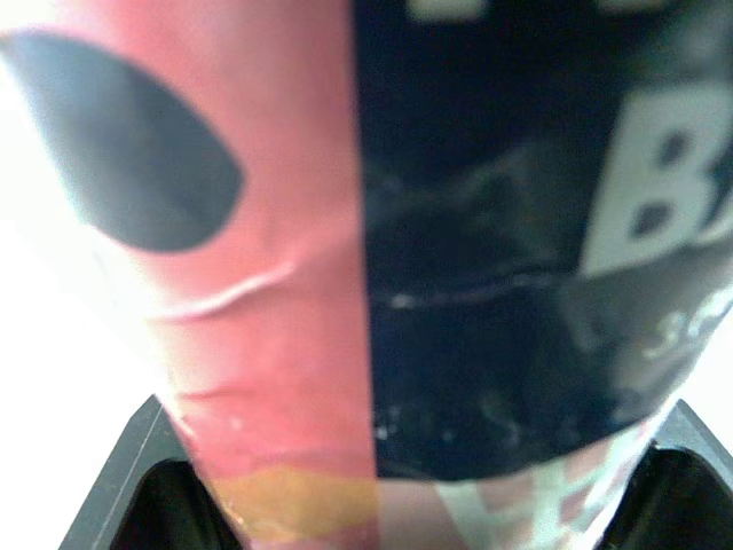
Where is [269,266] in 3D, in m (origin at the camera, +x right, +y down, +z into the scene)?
(-0.009, -0.001, 0.042)

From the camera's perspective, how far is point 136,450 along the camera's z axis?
0.06 meters

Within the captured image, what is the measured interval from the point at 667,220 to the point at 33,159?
6.8cm

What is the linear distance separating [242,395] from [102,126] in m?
0.03

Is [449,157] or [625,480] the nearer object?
[449,157]

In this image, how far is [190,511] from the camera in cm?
6.3

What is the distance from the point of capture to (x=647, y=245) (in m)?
0.04

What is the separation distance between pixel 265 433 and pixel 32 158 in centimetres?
4.1

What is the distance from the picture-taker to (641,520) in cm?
6.4

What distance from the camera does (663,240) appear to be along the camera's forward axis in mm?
45

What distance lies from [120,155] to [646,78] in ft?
0.15

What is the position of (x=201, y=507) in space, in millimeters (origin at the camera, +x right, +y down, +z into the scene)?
(-24, 33, 64)

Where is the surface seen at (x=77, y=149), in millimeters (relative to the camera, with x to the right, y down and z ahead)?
(-27, -12, 41)

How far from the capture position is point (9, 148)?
6.2 cm

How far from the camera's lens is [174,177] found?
41 mm

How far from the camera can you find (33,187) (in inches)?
3.07

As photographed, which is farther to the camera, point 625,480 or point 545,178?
point 625,480

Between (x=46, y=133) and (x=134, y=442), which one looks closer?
(x=46, y=133)

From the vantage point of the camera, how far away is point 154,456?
6.1cm

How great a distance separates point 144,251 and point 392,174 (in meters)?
0.03

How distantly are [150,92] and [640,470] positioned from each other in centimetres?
7.5
